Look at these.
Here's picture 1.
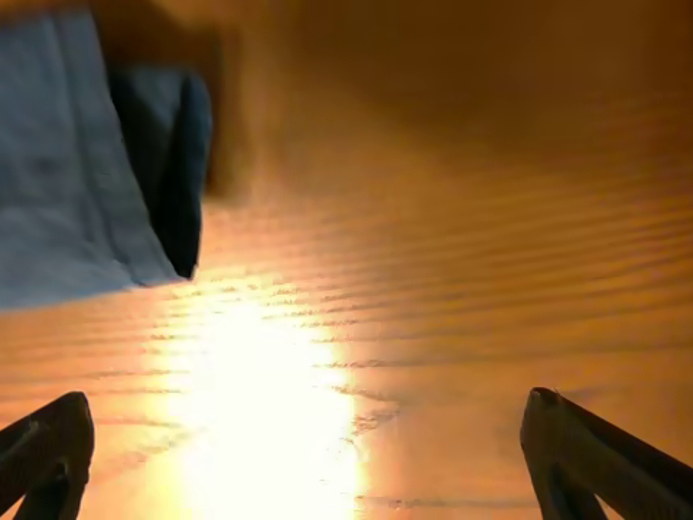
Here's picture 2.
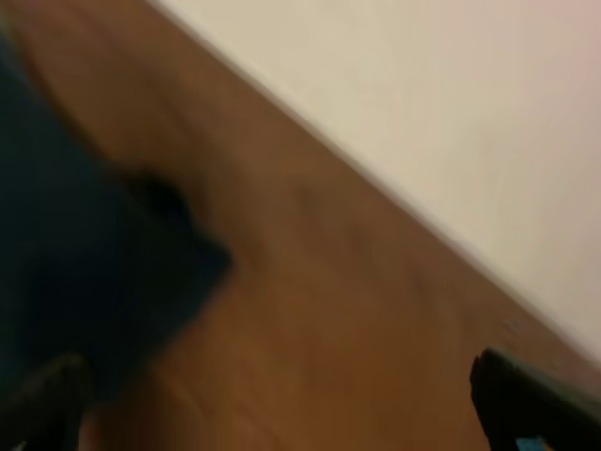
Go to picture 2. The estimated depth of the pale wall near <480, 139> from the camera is 46.3 cm.
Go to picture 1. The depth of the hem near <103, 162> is 15.6 cm.
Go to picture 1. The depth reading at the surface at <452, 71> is 16.8 cm.
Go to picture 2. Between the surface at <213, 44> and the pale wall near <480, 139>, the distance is 32.0 cm.
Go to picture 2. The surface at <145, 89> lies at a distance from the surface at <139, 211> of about 12.9 cm.
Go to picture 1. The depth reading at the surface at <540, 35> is 16.7 cm.
